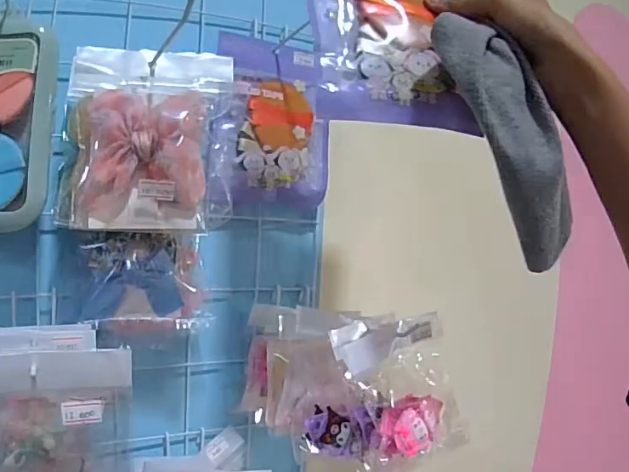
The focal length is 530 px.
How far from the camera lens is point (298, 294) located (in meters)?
0.462

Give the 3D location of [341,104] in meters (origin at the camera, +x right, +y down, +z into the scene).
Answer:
(0.016, -0.072, 0.280)

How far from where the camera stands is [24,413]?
0.287m

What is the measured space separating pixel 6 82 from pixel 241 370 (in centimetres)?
29.3

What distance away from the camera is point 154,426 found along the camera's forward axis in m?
0.382

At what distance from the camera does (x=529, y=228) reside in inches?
10.17

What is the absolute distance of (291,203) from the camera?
17.66 inches

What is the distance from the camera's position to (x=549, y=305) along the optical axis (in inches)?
26.71

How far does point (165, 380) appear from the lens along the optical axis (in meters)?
0.391

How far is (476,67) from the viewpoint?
0.246m

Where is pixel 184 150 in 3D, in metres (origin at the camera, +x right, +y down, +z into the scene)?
(-0.075, -0.053, 0.303)

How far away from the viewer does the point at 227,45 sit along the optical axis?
420mm

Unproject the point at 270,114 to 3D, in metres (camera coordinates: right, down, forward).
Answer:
(-0.033, -0.101, 0.423)
